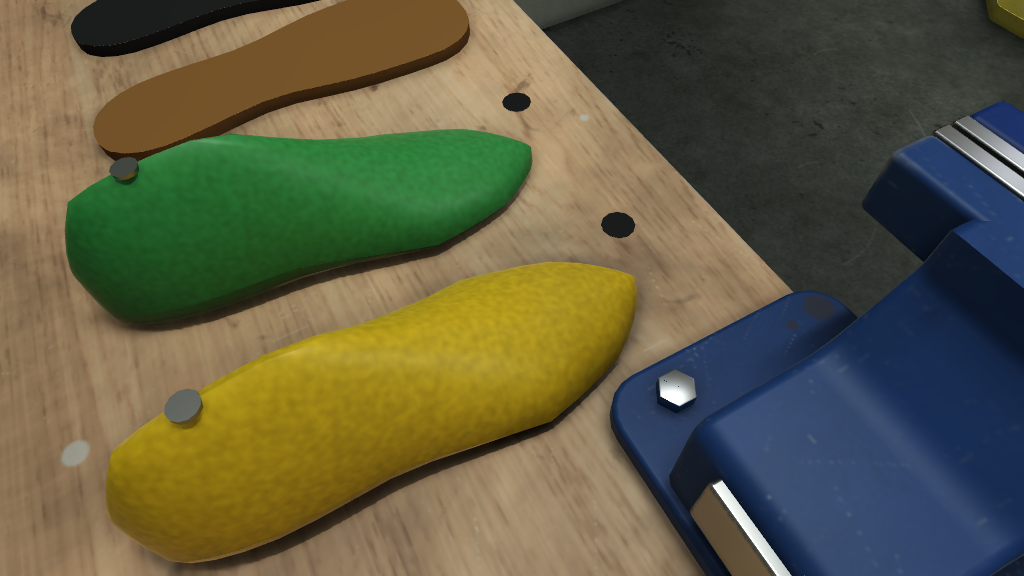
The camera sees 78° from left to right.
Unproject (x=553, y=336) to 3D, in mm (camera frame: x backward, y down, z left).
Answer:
(-281, 21, -18)

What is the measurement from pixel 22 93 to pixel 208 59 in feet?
0.430

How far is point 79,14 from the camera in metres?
0.476

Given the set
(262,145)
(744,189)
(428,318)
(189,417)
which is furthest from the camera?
(744,189)

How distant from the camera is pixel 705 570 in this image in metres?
0.246

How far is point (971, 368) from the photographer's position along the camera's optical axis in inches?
7.57

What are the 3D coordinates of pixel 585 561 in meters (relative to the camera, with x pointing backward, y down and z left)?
(-0.256, 0.110, -0.030)

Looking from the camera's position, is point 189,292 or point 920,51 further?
point 920,51

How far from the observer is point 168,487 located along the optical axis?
216 millimetres

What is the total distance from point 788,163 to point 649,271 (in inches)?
55.42

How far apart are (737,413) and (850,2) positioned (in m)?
2.175

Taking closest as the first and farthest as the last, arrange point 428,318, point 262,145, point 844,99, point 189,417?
point 189,417
point 428,318
point 262,145
point 844,99

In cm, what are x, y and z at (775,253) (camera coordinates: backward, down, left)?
(-141.5, -7.7, -58.7)

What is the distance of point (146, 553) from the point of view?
26.4cm

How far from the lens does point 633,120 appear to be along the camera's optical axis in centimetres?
167.6

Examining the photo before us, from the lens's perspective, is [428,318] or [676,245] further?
[676,245]

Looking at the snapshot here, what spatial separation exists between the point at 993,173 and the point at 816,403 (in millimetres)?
90

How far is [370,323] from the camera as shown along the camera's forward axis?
25.2 centimetres

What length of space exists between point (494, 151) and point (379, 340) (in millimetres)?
159

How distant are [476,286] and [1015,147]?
20.5 centimetres

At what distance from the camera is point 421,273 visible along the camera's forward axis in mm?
340

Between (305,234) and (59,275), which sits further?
(59,275)

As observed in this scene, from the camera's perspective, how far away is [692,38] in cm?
186.7
